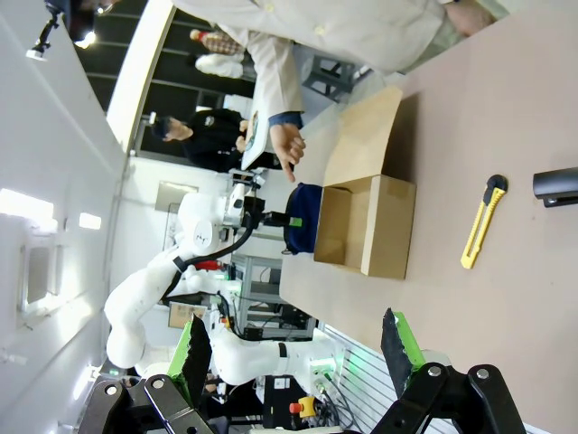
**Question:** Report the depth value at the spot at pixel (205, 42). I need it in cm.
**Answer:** 524.5 cm, roughly.

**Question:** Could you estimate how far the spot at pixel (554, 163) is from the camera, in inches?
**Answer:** It's about 12.5 in away.

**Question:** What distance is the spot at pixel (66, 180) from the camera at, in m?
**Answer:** 2.942 m, roughly.

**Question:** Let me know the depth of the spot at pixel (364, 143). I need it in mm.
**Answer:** Maybe 649 mm.

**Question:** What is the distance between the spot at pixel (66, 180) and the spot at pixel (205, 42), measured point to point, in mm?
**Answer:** approx 3748 mm

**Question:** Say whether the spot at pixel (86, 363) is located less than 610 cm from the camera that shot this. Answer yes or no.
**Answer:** Yes.

